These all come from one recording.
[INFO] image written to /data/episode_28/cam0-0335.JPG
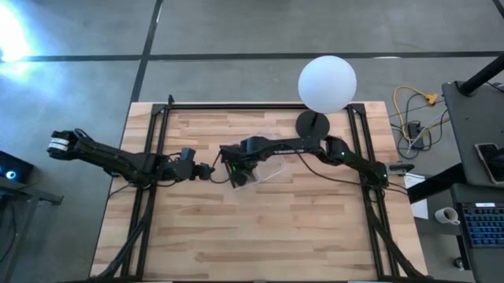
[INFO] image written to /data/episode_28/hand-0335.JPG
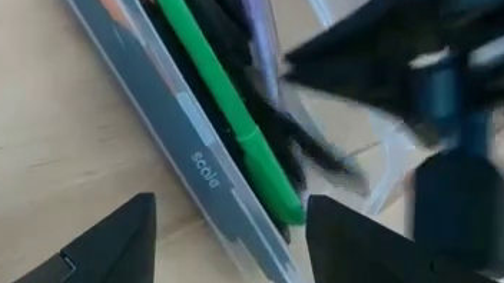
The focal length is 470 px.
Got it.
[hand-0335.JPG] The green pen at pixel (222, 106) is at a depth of 199 mm.
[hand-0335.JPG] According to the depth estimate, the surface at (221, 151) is 192 mm from the camera.
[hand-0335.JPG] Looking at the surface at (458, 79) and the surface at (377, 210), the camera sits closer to the surface at (458, 79).
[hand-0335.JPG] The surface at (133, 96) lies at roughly 196 mm from the camera.
